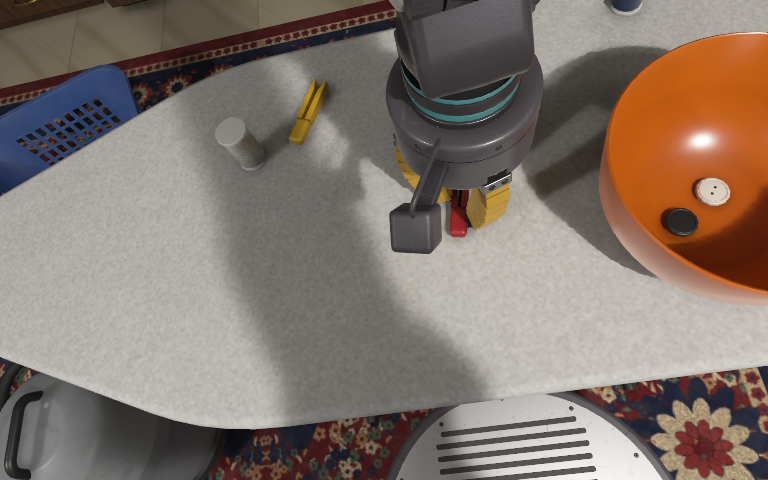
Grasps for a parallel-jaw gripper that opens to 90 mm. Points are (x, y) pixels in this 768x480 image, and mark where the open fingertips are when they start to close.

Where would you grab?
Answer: [[224, 166], [266, 132]]

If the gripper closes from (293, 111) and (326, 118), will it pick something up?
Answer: Yes

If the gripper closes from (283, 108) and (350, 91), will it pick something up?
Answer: Yes

